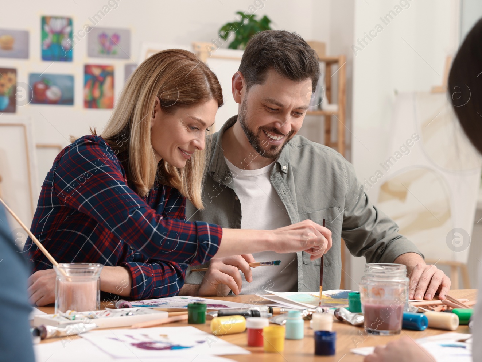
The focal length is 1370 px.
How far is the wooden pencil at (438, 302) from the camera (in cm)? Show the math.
Opposite edges: (409, 302), (468, 301)
Real size across the line of sight ~ 12.5 cm
Apparent size = sqrt((468 - 409)**2 + (302 - 301)**2) = 59 px
Depth = focal length * real size / apparent size = 1370 * 12.5 / 59 = 290.3 cm
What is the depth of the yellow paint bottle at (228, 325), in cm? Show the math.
Opposite edges: (210, 326), (245, 323)
Real size across the line of sight ~ 6.8 cm
Apparent size = sqrt((245 - 210)**2 + (326 - 323)**2) = 35 px
Depth = focal length * real size / apparent size = 1370 * 6.8 / 35 = 266.2 cm
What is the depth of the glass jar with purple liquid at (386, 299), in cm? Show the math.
Opposite edges: (383, 263), (383, 335)
Real size across the line of sight ~ 13.8 cm
Apparent size = 335 - 263 = 72 px
Depth = focal length * real size / apparent size = 1370 * 13.8 / 72 = 262.6 cm
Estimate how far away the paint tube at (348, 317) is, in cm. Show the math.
Opposite edges: (334, 312), (363, 321)
Real size across the line of sight ~ 6.2 cm
Apparent size = sqrt((363 - 334)**2 + (321 - 312)**2) = 30 px
Depth = focal length * real size / apparent size = 1370 * 6.2 / 30 = 283.1 cm
